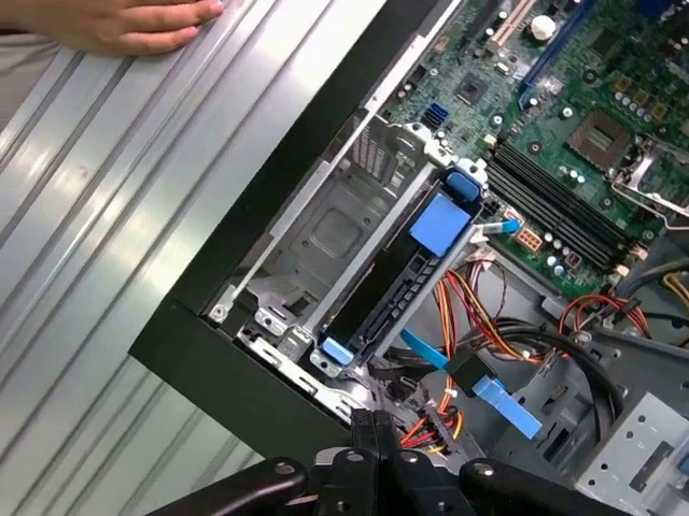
Is it the case that the surface at 564,167 lies farther from the camera than the surface at 331,125?
A: Yes
B: No
=> A
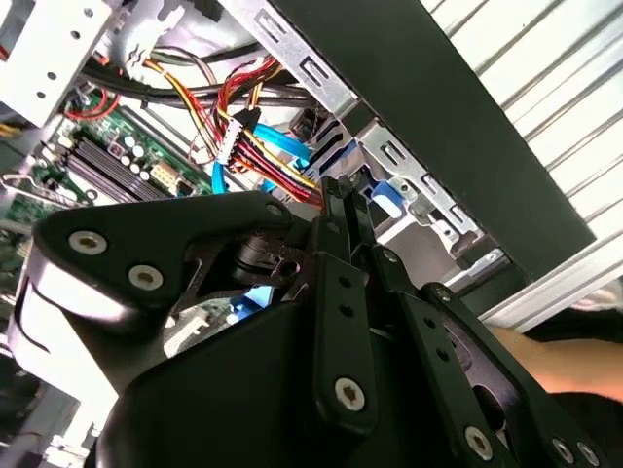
Is it the case that the surface at 278,306 lies farther from the camera than the surface at 134,128?
A: No
B: Yes
=> A
